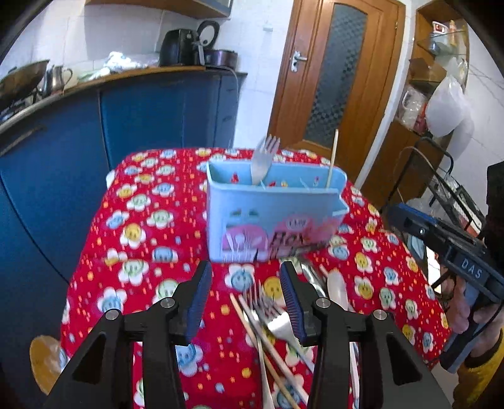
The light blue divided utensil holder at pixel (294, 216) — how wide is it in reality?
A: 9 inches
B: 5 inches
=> B
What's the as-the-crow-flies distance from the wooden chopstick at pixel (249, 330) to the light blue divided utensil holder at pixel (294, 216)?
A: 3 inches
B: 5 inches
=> B
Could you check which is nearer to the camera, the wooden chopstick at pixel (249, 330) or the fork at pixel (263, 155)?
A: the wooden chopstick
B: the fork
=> A
